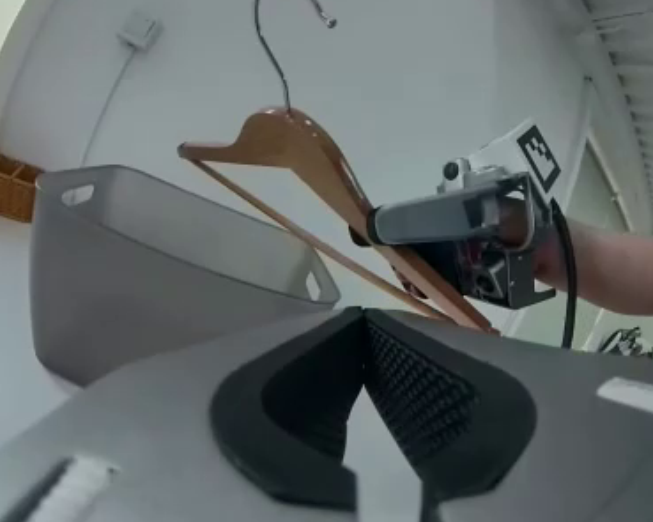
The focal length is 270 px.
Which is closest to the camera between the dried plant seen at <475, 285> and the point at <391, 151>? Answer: I can't tell, because I don't see any dried plant.
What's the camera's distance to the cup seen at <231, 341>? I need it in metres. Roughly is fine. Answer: I don't see the cup anywhere in the frame.
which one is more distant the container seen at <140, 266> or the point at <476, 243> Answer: The container seen at <140, 266>.
